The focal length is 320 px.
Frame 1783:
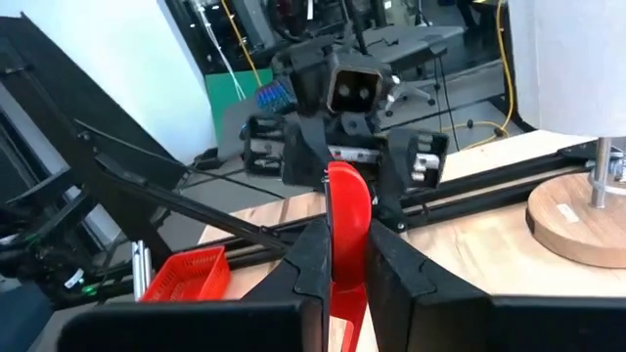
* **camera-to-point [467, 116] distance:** 273 cm
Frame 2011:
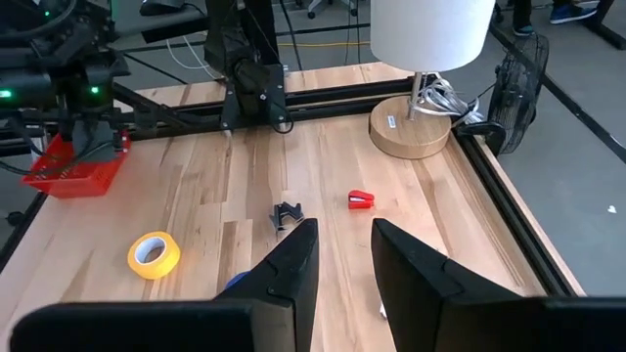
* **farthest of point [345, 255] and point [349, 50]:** point [349, 50]
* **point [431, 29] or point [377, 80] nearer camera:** point [431, 29]
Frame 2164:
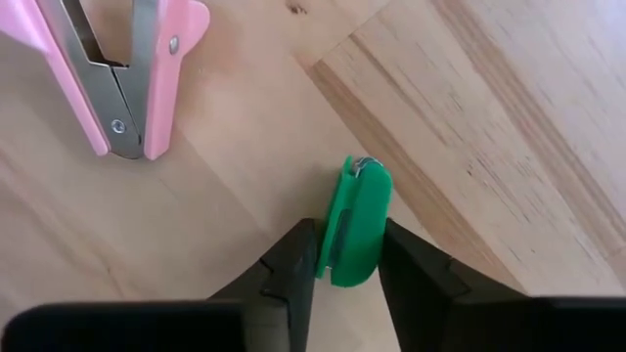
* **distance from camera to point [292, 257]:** 8 cm
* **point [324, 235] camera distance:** 10 cm
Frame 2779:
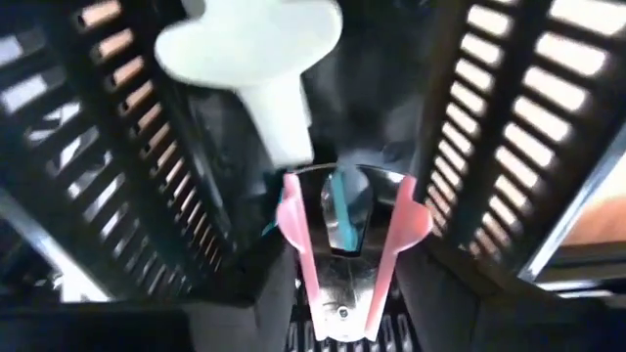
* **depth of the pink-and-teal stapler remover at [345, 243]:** 9 cm
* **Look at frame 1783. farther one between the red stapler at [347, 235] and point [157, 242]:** point [157, 242]
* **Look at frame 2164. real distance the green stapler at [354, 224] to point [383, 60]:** 5 cm
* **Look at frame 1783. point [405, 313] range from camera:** 6 cm
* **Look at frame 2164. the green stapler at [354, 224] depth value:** 9 cm
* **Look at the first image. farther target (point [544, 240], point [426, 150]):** point [544, 240]
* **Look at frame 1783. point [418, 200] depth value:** 55 cm
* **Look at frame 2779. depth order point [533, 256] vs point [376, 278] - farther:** point [376, 278]
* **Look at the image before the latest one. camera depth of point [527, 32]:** 10 cm
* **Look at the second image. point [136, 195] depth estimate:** 54 cm
